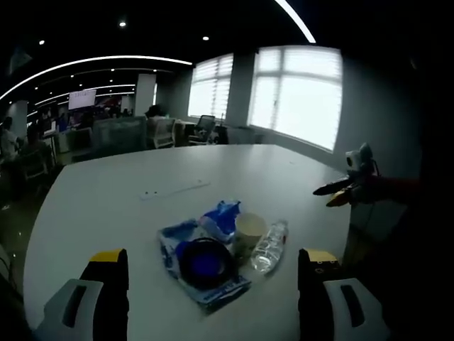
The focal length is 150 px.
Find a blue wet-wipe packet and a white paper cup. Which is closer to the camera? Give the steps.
Blue wet-wipe packet: pixel (218, 222), depth ≈ 37.8 cm
White paper cup: pixel (251, 225), depth ≈ 31.3 cm
Comparison: 31.3 < 37.8
Answer: white paper cup
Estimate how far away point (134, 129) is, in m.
0.948
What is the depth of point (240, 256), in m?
0.309
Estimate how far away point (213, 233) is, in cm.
35.9
